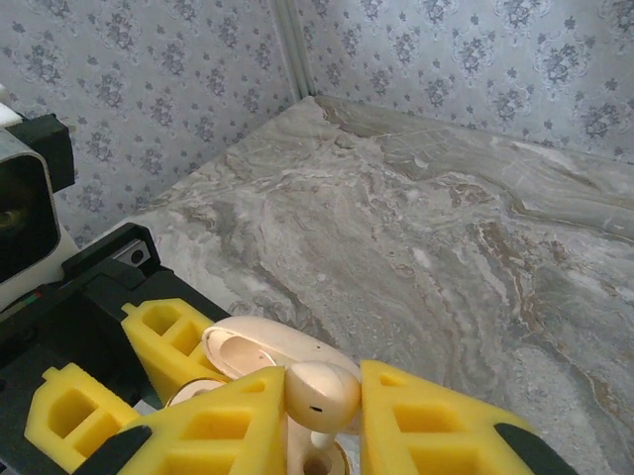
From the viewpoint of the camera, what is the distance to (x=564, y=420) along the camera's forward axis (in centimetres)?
29.1

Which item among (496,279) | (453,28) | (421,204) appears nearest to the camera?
(496,279)

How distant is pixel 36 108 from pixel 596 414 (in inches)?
28.36

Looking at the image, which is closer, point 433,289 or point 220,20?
point 433,289

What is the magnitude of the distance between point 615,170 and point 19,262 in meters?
0.575

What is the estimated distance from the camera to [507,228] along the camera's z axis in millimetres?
436

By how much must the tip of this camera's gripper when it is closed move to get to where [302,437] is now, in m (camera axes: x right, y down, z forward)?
(-0.005, 0.017, 0.007)

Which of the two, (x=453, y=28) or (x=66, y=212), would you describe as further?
(x=66, y=212)

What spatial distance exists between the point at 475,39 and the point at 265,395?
59.4cm

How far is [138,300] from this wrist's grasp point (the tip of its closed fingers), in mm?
75

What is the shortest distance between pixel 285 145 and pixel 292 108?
14.3cm

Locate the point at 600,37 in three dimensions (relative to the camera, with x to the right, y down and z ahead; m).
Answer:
(0.319, -0.227, 0.433)

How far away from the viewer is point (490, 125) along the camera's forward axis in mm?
591

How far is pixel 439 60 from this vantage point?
0.588 metres

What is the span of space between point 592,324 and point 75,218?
70.3cm

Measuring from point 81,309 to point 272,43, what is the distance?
744 millimetres

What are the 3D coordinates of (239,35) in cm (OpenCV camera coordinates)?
(-14.4, -37.0, 70.1)

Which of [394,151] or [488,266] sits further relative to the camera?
[394,151]

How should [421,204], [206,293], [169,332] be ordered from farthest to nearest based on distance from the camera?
[421,204]
[206,293]
[169,332]

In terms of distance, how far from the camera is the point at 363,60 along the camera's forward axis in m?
0.692

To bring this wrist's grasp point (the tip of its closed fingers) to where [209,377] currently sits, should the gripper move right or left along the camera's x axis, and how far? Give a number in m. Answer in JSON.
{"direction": "left", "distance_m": 0.034}

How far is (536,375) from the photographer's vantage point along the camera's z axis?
0.317m

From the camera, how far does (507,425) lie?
2.47 inches

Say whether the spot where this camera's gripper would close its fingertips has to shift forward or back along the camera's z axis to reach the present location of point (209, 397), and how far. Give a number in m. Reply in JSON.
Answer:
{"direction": "back", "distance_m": 0.019}

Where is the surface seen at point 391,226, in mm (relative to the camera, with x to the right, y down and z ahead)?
(91, -15, 478)

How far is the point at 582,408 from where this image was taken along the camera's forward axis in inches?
11.54

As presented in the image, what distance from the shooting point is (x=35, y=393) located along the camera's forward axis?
0.343 ft
